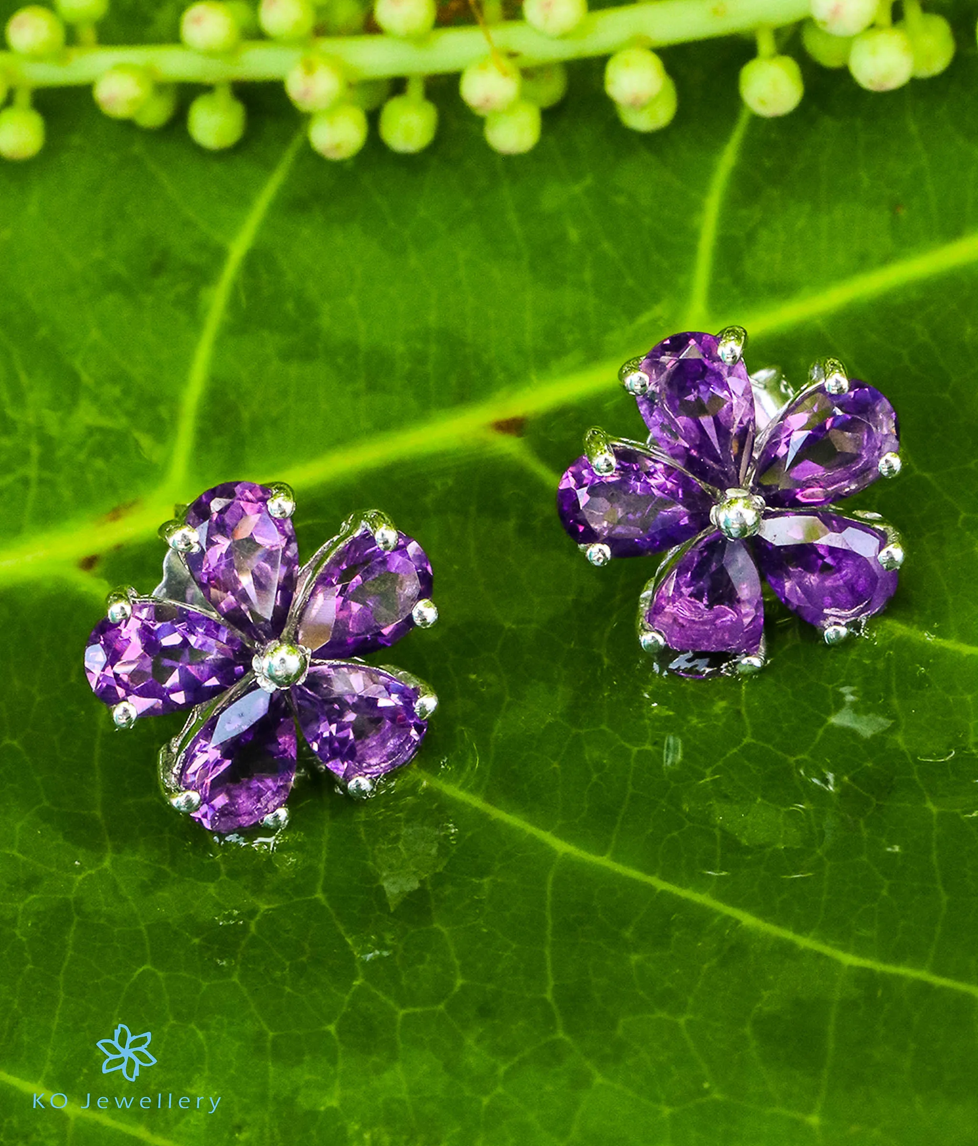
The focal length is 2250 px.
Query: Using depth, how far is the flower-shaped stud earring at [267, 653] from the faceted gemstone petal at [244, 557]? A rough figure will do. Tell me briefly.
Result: Around 4 mm, point to point.
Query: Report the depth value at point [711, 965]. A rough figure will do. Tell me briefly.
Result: It's 82 mm away.
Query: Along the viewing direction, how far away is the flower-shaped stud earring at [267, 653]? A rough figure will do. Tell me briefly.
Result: I'd estimate 83 mm.
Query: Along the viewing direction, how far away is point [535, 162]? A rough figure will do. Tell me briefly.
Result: 96 mm or so.
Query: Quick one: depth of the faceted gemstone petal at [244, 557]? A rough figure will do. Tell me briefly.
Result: Looks like 84 mm.
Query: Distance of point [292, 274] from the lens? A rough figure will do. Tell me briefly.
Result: 95 mm or so.
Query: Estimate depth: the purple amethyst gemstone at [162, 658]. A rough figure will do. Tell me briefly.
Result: Roughly 83 mm from the viewpoint.
